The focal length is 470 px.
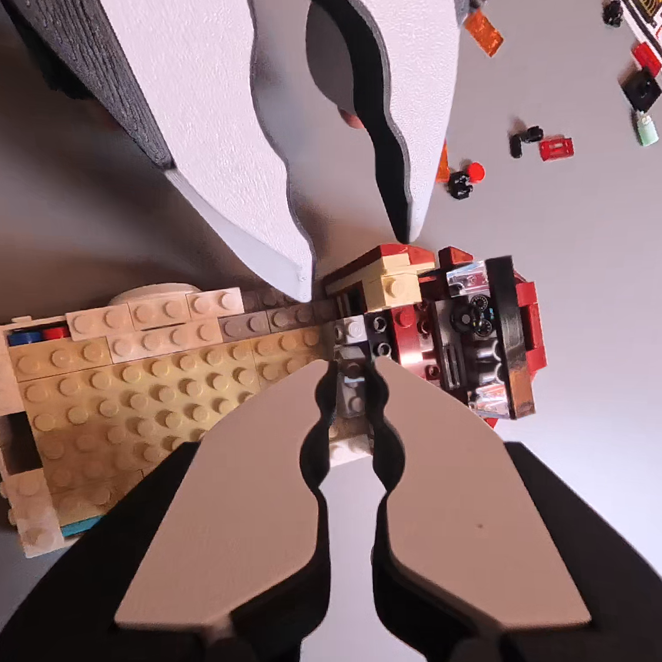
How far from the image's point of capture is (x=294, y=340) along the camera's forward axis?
158 millimetres

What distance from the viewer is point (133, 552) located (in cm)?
7.0

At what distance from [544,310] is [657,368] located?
0.082 meters

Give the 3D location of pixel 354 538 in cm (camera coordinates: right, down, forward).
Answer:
(1.0, 8.4, 18.2)

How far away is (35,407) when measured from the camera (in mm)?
135

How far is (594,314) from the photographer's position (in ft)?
0.755

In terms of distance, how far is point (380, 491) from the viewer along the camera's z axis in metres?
0.187

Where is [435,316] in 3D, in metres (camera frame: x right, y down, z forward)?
(0.036, -0.004, 0.161)

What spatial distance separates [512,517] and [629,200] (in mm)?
227

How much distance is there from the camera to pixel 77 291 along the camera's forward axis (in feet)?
0.520

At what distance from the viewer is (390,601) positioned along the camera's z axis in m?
0.068

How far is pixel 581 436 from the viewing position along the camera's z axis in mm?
223

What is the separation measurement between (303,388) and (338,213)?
9.8cm

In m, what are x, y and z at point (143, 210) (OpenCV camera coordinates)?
(-0.061, -0.038, 0.167)

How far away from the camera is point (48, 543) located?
5.14 inches
